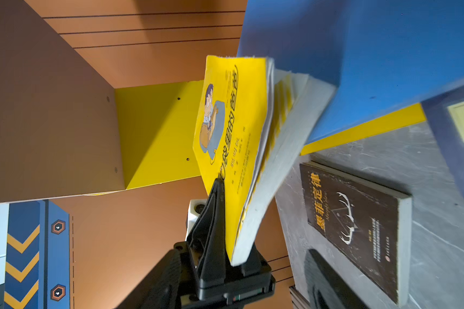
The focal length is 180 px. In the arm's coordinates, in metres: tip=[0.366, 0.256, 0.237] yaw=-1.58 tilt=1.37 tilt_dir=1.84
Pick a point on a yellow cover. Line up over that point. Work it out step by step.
Yellow cover: at (232, 115)
Spot straight below the gripper: right of the image
Offset right in the image ≈ -0.100 m
Offset up in the image ≈ 0.019 m
Image right, in the arm's axes = (cos(yaw), sin(yaw)) = (cos(-1.58), sin(-1.58)) = (-0.009, -1.000)
Image up, in the arm's axes = (-sin(yaw), cos(yaw)) = (1.000, -0.009)
Move = offset right * image right + offset up * image up = -0.100 * (-0.009, -1.000) + 0.019 * (1.000, -0.009) = (0.020, 0.100) m
Goal = tip + move = (0.366, 0.256) + (0.020, 0.100) = (0.386, 0.356) m
Distance to move = sqrt(0.020^2 + 0.100^2) = 0.102 m
Lined up before moving (within 0.02 m)? 0.102 >= 0.02, so no
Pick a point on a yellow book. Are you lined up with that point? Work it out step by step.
Yellow book: at (257, 117)
Spot straight below the gripper: right of the image
Offset right in the image ≈ -0.059 m
Offset up in the image ≈ 0.040 m
Image right, in the arm's axes = (cos(yaw), sin(yaw)) = (cos(-1.58), sin(-1.58)) = (-0.009, -1.000)
Image up, in the arm's axes = (-sin(yaw), cos(yaw)) = (1.000, -0.009)
Move = offset right * image right + offset up * image up = -0.059 * (-0.009, -1.000) + 0.040 * (1.000, -0.009) = (0.041, 0.059) m
Goal = tip + move = (0.366, 0.256) + (0.041, 0.059) = (0.407, 0.315) m
Distance to move = sqrt(0.041^2 + 0.059^2) = 0.072 m
Lined up (within 0.02 m)? 0.072 >= 0.02, so no
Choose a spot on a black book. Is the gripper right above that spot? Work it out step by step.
Black book: at (359, 213)
Spot straight below the gripper: right of the image
Offset right in the image ≈ -0.073 m
Offset up in the image ≈ -0.150 m
Image right, in the arm's axes = (cos(yaw), sin(yaw)) = (cos(-1.58), sin(-1.58)) = (-0.009, -1.000)
Image up, in the arm's axes = (-sin(yaw), cos(yaw)) = (1.000, -0.009)
Move = offset right * image right + offset up * image up = -0.073 * (-0.009, -1.000) + (-0.150) * (1.000, -0.009) = (-0.149, 0.074) m
Goal = tip + move = (0.366, 0.256) + (-0.149, 0.074) = (0.217, 0.330) m
Distance to move = sqrt((-0.149)^2 + 0.074^2) = 0.166 m
Lined up (within 0.02 m)? 0.166 >= 0.02, so no
